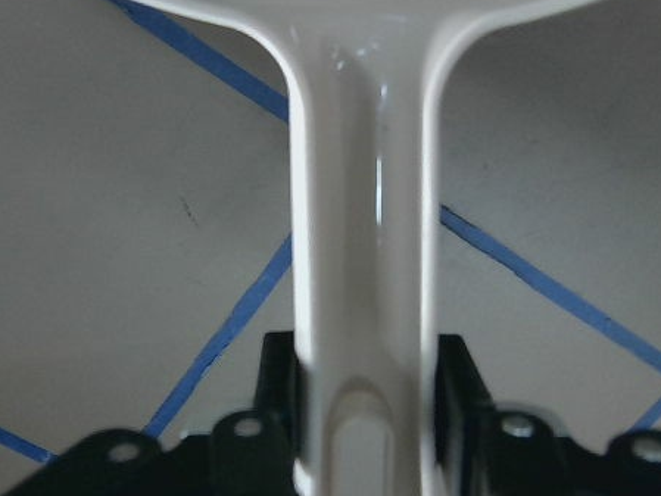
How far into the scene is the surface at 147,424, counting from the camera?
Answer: 14.0 in
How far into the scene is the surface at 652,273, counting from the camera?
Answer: 14.0 in
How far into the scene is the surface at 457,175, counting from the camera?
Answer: 13.0 in
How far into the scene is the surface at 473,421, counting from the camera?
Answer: 4.7 in
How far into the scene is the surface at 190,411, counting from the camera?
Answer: 14.0 in
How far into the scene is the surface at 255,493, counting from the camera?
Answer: 3.6 in
